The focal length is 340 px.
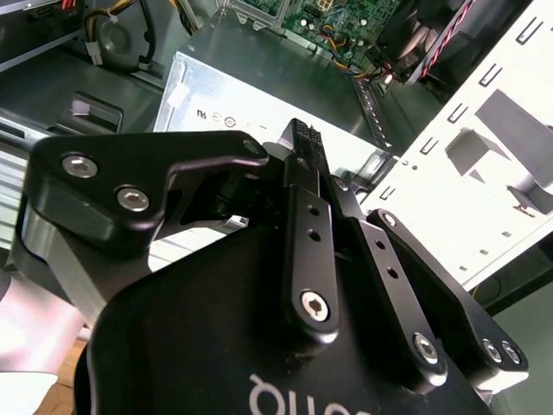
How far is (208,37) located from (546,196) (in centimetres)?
40.5

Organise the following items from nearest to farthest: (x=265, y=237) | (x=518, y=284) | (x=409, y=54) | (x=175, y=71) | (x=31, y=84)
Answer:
(x=265, y=237) → (x=175, y=71) → (x=409, y=54) → (x=31, y=84) → (x=518, y=284)

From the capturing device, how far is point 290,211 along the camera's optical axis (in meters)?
0.10

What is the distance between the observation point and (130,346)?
0.182 feet

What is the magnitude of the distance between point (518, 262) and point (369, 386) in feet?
6.45

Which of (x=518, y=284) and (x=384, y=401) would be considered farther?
(x=518, y=284)

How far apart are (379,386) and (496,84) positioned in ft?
0.54

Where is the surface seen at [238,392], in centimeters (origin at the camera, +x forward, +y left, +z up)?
(5.7, 0.6, -3.1)

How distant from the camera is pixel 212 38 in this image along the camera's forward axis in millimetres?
221

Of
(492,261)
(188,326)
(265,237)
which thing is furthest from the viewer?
(492,261)

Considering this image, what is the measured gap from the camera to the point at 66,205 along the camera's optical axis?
71mm

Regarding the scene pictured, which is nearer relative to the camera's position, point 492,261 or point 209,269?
point 209,269

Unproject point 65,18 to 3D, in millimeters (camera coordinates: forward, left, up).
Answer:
(276, 171, 153)

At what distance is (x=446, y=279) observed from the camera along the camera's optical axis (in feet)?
0.35

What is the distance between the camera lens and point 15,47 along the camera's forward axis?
234mm

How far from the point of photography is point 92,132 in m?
0.22

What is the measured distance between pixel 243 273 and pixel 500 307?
87.39 inches

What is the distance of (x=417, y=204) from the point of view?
438 millimetres

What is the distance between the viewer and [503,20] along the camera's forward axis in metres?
0.16

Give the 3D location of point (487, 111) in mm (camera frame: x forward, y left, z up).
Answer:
(333, -209, 94)

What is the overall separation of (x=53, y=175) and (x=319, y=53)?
0.30 meters

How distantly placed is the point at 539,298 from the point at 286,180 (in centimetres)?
210.7

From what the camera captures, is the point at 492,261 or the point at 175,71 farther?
the point at 492,261
